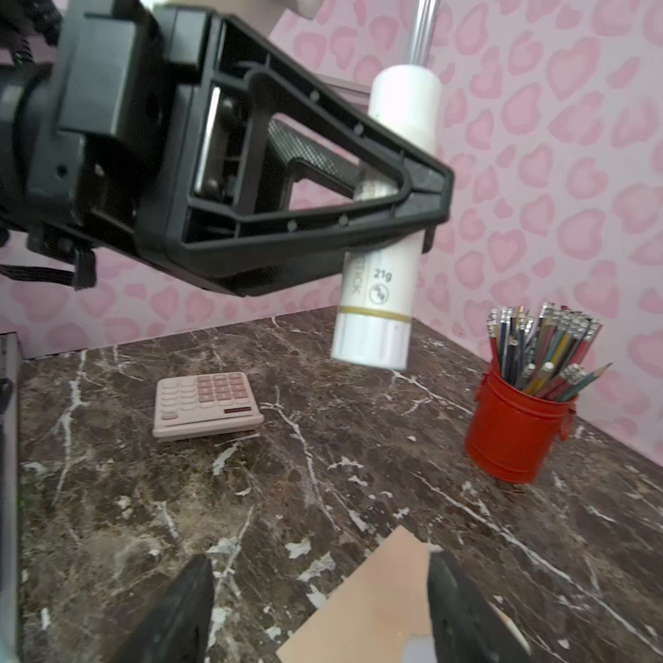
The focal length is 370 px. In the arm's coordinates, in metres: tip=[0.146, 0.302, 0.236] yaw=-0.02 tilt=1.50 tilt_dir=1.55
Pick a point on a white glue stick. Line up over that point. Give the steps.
White glue stick: at (378, 310)
Where the gripper would land: below the image
Offset right in the image ≈ 0.016 m
Offset up in the image ≈ 0.046 m
Image right, in the arm's axes = (cos(yaw), sin(yaw)) = (cos(-0.02), sin(-0.02)) = (1.000, -0.020)
Image up, in the arm's axes = (-sin(yaw), cos(yaw)) = (0.020, 1.000)
Move = offset right · image right + offset up · image up = 0.016 · (1.000, -0.020) + 0.046 · (0.020, 1.000) = (0.017, 0.046) m
Goal = tip + move = (0.146, 0.302) + (0.017, 0.046) = (0.163, 0.348) m
Distance to move = √(0.017² + 0.046²) = 0.049 m
Lined up already (within 0.02 m)? 0.049 ≥ 0.02, so no
